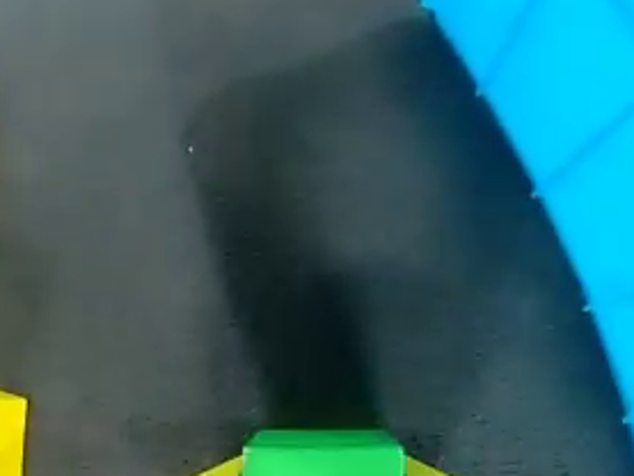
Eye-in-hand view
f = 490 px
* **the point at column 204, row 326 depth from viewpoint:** 112 mm
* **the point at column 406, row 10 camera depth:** 143 mm
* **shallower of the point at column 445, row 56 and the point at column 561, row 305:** The point at column 561, row 305
